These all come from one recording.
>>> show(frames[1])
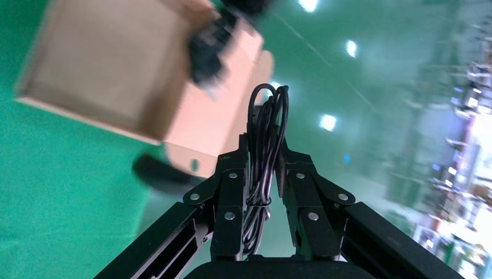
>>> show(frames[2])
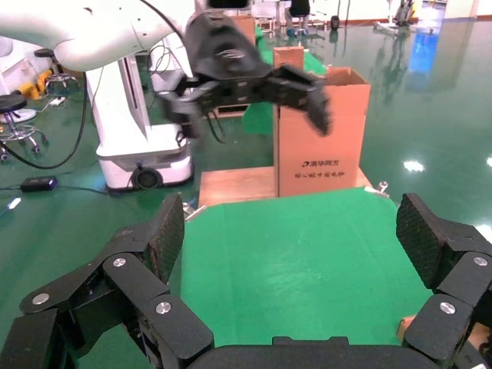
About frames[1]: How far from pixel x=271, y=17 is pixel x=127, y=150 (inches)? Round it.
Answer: ~16 inches
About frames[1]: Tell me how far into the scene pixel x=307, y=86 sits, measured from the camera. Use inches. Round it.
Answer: ~27 inches
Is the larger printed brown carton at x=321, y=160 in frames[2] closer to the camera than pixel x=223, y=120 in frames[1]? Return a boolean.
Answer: False
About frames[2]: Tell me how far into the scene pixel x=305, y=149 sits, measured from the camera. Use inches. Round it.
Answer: ~58 inches
